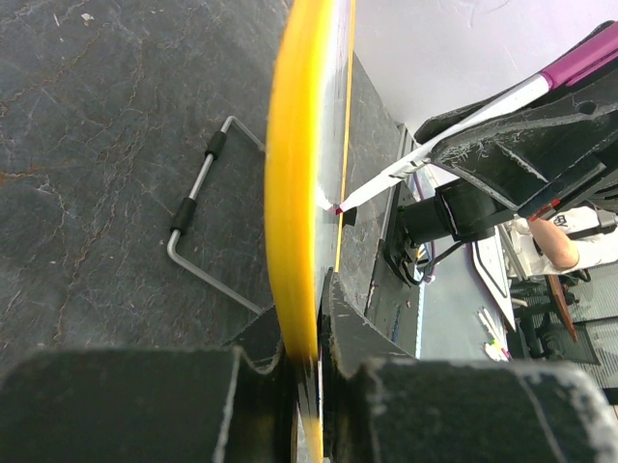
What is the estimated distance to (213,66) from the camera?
336 millimetres

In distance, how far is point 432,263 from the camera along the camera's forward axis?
606 mm

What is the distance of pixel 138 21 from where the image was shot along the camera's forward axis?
0.914ft

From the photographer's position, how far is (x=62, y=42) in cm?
22.4

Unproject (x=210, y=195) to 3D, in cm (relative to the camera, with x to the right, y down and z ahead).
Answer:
(-7.9, -2.8, 28.6)

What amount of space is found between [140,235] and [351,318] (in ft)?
0.577

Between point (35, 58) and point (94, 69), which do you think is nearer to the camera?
point (35, 58)

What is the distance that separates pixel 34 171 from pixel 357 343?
19.6 cm

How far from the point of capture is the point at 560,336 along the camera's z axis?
2683 millimetres

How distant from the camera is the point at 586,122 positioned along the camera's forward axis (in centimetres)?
20.1

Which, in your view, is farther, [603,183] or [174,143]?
[174,143]

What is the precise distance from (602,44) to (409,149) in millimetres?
593

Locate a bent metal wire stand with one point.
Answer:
[182, 214]

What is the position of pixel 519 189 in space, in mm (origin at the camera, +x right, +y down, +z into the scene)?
(122, -26, 225)

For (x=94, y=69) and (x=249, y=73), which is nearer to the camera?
(x=94, y=69)

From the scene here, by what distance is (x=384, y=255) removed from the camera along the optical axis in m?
0.507

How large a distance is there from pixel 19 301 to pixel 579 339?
126.94 inches

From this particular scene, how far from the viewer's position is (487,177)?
8.61 inches
